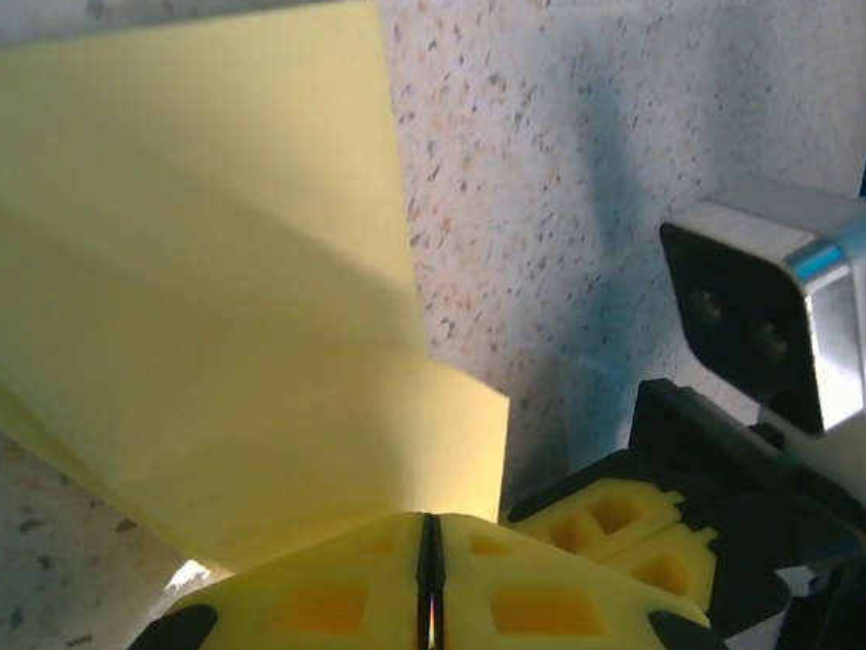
The displacement from the fingertips to the paper near [166, 272] in the end-effector frame is 3 cm to the left, 4 cm up and 0 cm forward.
